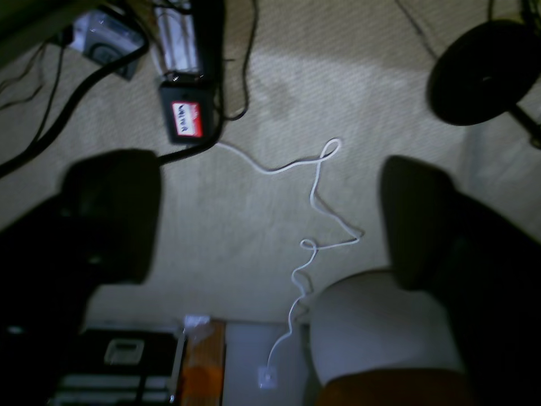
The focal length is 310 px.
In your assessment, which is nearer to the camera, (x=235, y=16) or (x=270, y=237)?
(x=235, y=16)

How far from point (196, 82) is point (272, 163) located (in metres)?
0.248

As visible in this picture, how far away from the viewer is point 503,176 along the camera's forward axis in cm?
74.4

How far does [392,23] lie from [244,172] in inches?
15.91

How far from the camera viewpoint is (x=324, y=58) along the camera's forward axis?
1.768 feet

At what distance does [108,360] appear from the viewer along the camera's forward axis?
59.47 inches

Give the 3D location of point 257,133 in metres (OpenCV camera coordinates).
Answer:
(-0.028, -0.145, 0.644)

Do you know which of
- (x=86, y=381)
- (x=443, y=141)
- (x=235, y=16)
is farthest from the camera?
(x=86, y=381)

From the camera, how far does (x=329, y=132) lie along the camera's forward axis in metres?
0.648

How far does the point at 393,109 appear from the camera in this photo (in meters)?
0.612

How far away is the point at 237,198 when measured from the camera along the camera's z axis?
783mm

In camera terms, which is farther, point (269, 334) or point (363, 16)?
point (269, 334)

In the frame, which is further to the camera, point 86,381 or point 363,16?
point 86,381

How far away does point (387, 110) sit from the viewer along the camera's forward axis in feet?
2.014

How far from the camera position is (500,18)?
501 millimetres

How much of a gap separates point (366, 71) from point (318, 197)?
320 millimetres

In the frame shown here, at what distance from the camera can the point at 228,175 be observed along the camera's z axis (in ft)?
2.384

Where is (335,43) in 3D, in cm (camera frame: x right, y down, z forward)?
(11.0, -26.9, 52.3)

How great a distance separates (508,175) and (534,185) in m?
0.093

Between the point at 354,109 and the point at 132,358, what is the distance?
157.0 cm

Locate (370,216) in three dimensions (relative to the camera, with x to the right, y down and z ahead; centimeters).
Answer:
(27.0, 3.7, 83.7)

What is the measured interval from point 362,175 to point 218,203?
1.188ft

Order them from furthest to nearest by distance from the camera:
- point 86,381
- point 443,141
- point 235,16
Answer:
1. point 86,381
2. point 443,141
3. point 235,16
